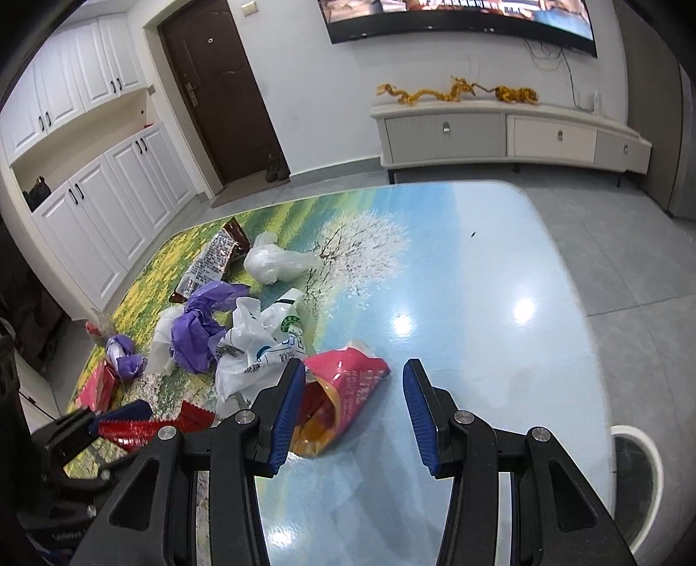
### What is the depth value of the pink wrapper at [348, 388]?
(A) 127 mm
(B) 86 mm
(A)

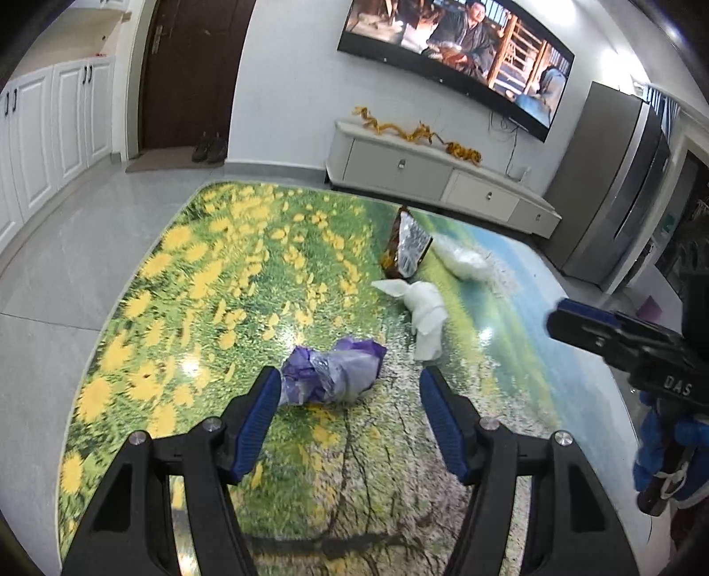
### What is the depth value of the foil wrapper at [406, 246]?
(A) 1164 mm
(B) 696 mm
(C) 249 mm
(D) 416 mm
(C)

